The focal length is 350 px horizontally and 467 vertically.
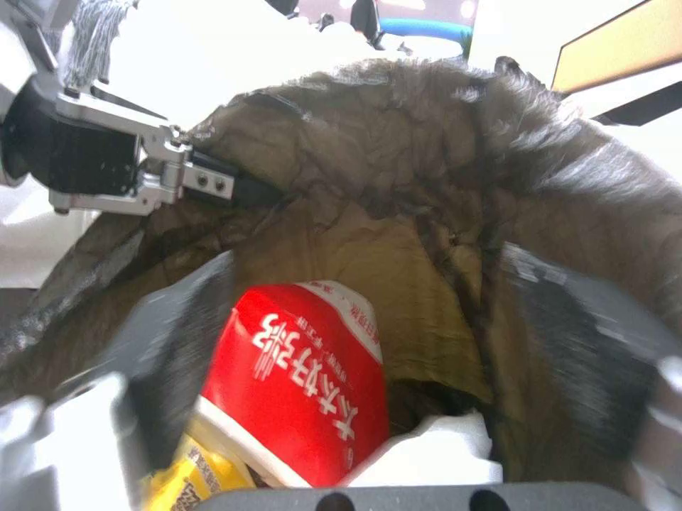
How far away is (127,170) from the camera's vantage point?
0.558 ft

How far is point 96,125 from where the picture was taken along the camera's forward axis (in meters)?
0.16

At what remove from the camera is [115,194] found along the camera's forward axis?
0.558 ft

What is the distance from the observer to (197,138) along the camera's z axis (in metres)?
0.19

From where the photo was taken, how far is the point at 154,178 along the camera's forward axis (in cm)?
18.3

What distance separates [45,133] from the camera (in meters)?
0.14

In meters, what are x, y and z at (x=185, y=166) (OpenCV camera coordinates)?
(-0.084, -0.036, 0.186)

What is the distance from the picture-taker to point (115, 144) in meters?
0.16

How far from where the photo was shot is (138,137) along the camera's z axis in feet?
0.56

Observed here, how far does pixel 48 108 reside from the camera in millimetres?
143

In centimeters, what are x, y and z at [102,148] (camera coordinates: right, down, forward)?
(-11.1, -3.7, 16.0)

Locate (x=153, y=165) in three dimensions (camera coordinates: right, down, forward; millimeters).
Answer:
(-100, -36, 182)
